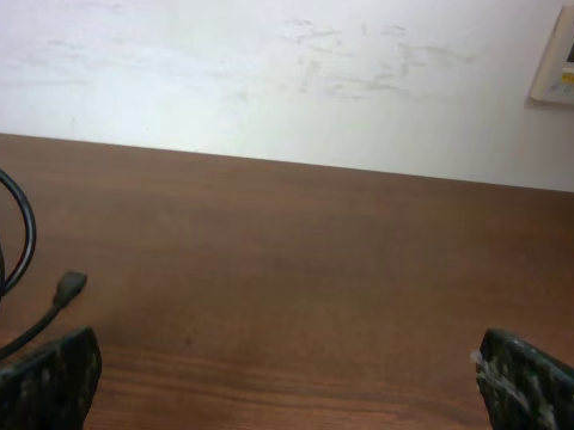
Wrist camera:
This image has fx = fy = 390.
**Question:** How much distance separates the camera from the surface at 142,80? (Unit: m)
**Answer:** 0.570 m

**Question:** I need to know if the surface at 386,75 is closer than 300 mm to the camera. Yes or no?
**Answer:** No

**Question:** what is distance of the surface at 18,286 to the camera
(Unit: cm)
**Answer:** 34.2 cm

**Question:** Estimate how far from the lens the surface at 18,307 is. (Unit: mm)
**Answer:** 320 mm

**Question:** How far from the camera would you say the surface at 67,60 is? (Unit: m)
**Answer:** 0.561 m

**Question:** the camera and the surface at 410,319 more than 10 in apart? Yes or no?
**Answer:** Yes

